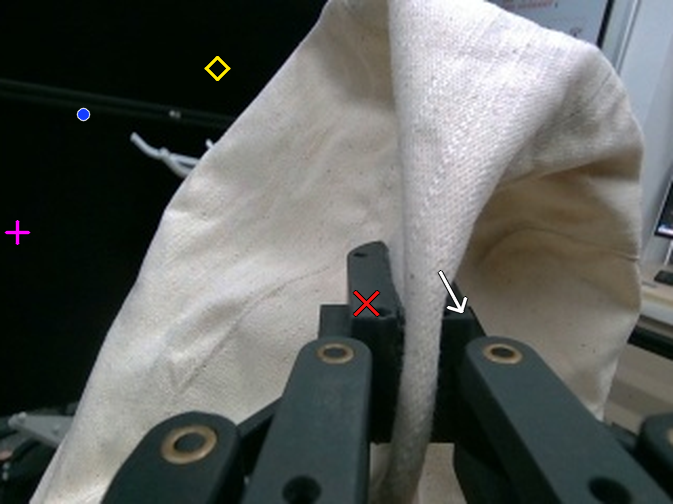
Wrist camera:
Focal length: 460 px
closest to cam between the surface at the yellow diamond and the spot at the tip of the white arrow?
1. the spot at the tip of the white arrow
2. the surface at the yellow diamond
1.
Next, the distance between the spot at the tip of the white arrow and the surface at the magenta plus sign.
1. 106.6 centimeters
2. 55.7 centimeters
1.
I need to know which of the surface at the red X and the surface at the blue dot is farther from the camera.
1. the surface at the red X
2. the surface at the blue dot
2.
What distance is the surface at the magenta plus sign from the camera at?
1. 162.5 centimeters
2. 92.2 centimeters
2.
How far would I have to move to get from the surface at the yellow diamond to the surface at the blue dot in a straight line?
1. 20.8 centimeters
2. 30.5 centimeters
2.
